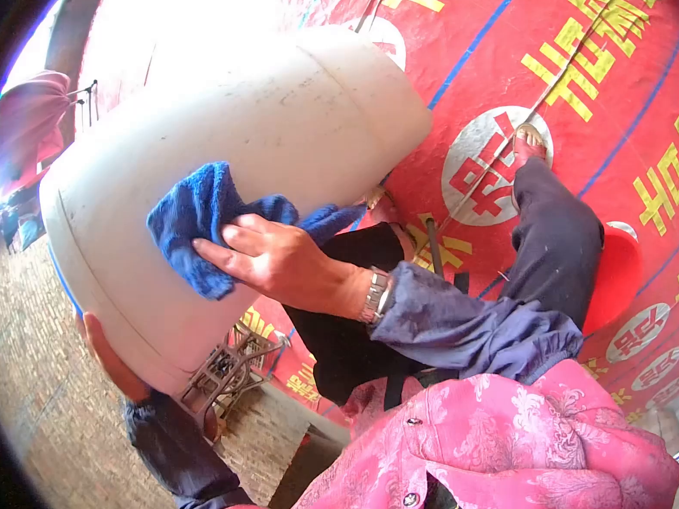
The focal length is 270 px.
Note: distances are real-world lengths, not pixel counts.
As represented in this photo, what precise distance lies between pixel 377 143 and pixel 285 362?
1.631m

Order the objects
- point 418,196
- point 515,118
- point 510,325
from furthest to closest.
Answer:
point 418,196 > point 515,118 > point 510,325

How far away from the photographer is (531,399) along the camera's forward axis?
131 mm

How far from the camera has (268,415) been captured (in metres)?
2.065

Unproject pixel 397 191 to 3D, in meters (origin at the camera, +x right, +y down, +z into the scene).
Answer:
(0.172, -0.191, 0.782)

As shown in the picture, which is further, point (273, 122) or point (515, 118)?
point (515, 118)

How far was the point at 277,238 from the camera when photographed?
23.2cm

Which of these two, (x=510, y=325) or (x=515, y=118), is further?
(x=515, y=118)

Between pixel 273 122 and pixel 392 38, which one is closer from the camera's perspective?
pixel 273 122

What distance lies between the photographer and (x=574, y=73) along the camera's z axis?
1.215ft

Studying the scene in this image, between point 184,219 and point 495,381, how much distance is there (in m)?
0.324

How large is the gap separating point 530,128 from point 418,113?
353 millimetres

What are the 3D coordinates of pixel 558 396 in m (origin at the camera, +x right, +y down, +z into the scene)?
(0.164, 0.111, 0.131)

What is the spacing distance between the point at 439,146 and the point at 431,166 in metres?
0.069

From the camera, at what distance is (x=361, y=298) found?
0.834 feet

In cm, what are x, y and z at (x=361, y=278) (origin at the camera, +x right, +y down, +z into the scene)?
(2.1, 2.4, 25.9)

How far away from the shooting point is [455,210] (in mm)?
729

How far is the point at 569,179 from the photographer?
0.535m

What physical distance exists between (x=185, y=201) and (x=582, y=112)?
887 millimetres

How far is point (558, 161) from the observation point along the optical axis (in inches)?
20.61

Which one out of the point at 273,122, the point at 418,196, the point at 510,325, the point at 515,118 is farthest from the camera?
the point at 418,196

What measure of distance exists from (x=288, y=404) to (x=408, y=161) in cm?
218.0

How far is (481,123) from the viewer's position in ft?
1.921
